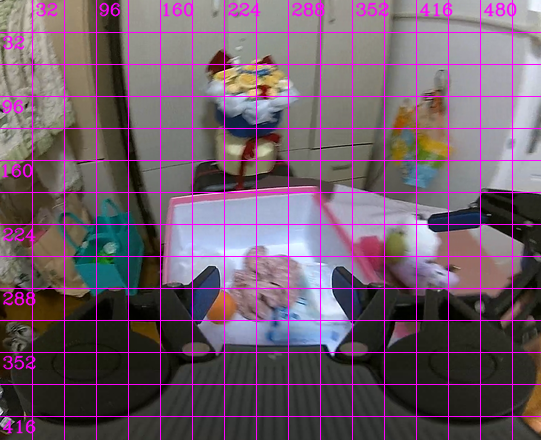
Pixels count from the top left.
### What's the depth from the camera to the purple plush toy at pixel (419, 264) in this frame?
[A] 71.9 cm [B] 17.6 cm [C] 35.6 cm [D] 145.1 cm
C

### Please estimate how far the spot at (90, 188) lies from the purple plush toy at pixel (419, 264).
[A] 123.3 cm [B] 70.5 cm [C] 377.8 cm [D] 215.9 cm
A

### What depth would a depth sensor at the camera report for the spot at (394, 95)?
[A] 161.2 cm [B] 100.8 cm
B

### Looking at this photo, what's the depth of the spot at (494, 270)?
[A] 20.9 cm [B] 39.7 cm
B

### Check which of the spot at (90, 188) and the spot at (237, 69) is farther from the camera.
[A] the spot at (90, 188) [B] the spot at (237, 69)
A

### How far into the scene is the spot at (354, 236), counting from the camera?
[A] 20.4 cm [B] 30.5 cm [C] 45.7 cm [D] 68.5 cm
C

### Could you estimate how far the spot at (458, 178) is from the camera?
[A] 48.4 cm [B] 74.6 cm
B

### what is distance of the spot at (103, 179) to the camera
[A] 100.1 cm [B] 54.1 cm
A

